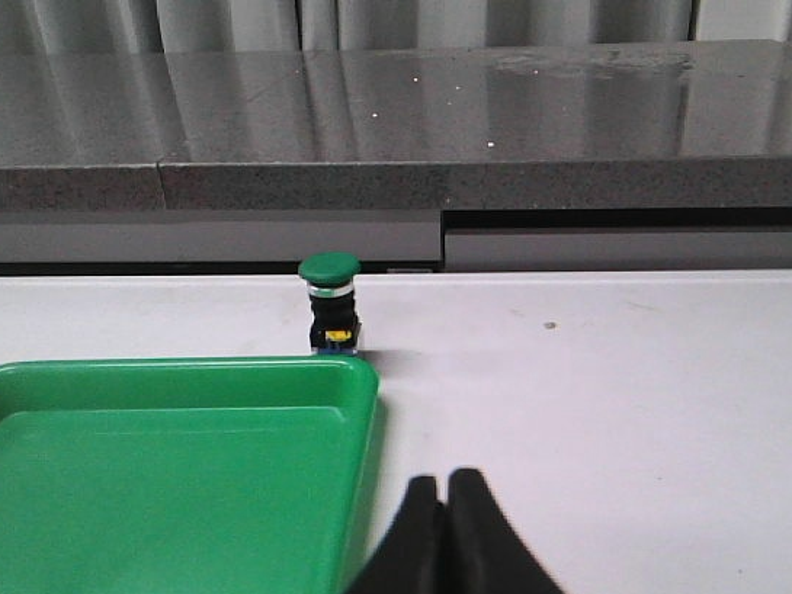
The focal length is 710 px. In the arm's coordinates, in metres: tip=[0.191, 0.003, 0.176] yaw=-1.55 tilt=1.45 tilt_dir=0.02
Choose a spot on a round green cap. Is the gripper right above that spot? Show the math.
Round green cap: pixel (333, 267)
Going straight down, the gripper lands: below the picture
Offset right in the picture ≈ -0.074 m
Offset up in the picture ≈ 0.320 m
Picture right, in the arm's axes = (cos(yaw), sin(yaw)) = (cos(-1.55), sin(-1.55)) = (0.021, -1.000)
Picture up, in the arm's axes = (-sin(yaw), cos(yaw)) = (1.000, 0.021)
Move = offset right × picture right + offset up × picture up = -0.074 × (0.021, -1.000) + 0.320 × (1.000, 0.021) = (0.318, 0.081) m
Target = tip + move = (0.191, 0.003) + (0.318, 0.081) = (0.509, 0.084) m
Length of the move = √(0.318² + 0.081²) = 0.328 m
Lined up (within 0.02 m)? 0.328 ≥ 0.02, so no
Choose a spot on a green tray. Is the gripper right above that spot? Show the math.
Green tray: pixel (169, 500)
Going straight down, the gripper lands: below the picture
Offset right in the picture ≈ -0.153 m
Offset up in the picture ≈ 0.202 m
Picture right, in the arm's axes = (cos(yaw), sin(yaw)) = (cos(-1.55), sin(-1.55)) = (0.021, -1.000)
Picture up, in the arm's axes = (-sin(yaw), cos(yaw)) = (1.000, 0.021)
Move = offset right × picture right + offset up × picture up = -0.153 × (0.021, -1.000) + 0.202 × (1.000, 0.021) = (0.199, 0.157) m
Target = tip + move = (0.191, 0.003) + (0.199, 0.157) = (0.390, 0.160) m
Length of the move = √(0.199² + 0.157²) = 0.253 m
Lined up (within 0.02 m)? 0.253 ≥ 0.02, so no
